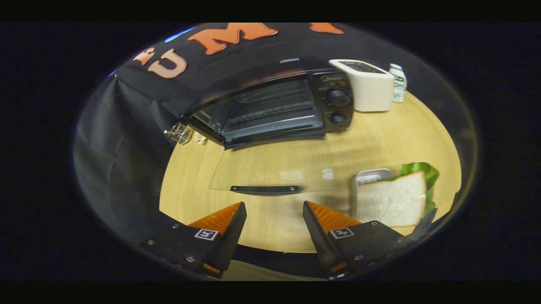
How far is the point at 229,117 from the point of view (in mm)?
433

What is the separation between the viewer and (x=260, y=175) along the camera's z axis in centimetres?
34.6

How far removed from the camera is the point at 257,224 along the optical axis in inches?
11.78

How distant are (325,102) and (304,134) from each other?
0.108m

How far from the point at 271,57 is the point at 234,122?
1.535ft

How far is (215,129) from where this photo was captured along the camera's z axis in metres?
0.381

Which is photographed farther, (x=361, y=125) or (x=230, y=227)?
(x=361, y=125)

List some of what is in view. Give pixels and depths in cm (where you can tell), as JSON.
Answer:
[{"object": "black toaster oven", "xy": [291, 105]}, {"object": "round wooden table", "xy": [270, 228], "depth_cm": 28.3}, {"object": "dark door handle", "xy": [265, 189], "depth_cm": 27.4}, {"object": "white pop-up toaster", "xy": [367, 86], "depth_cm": 20.8}, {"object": "small metal tray", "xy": [372, 174], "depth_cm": 22.2}, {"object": "small white bottle", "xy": [398, 83]}]

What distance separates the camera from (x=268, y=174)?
33.9 cm

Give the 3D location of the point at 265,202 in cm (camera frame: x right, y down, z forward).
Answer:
(-2.1, 12.1, 31.3)

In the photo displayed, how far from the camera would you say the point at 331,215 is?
108 mm

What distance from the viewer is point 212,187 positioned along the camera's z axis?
40.4 centimetres

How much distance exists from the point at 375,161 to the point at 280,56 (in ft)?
2.212

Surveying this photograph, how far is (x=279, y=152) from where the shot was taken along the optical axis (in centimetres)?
35.0

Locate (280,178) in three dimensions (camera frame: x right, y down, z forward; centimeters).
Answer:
(1.4, 5.7, 32.1)

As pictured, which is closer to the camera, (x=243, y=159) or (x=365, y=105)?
(x=365, y=105)

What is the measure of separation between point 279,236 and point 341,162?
0.235 meters

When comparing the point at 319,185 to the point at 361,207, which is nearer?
the point at 361,207
